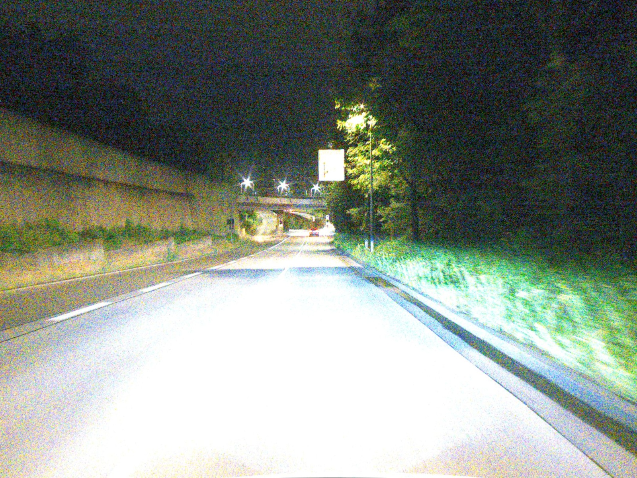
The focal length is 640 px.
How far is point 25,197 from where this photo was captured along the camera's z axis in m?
26.4

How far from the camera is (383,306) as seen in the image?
46.2 ft

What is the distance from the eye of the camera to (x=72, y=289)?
18.3m

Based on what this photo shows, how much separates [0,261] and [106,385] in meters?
15.4

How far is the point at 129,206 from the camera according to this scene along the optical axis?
41069 mm

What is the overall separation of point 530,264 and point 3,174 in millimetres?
19884

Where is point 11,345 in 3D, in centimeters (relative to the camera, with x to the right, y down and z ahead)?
(-427, 141, 902)

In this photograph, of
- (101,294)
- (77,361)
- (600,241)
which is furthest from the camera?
(101,294)

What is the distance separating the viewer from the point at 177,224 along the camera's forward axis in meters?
54.3

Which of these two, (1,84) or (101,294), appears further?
(1,84)

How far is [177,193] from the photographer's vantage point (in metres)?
55.3

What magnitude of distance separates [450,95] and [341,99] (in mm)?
10940

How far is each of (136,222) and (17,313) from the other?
30713 mm

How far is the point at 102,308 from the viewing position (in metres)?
13.6

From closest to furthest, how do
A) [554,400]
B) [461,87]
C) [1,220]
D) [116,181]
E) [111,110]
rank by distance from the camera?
1. [554,400]
2. [461,87]
3. [1,220]
4. [116,181]
5. [111,110]

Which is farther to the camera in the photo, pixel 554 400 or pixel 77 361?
pixel 77 361

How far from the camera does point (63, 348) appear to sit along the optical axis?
8767 mm

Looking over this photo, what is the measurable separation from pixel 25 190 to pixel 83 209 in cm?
652

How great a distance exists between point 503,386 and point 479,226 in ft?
55.7

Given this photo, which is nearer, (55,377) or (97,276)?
(55,377)

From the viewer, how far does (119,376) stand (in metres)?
7.04

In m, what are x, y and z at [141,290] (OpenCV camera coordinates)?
(-4.89, 1.37, 17.86)

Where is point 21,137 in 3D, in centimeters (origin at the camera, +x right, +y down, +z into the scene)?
(-1214, -394, 2648)
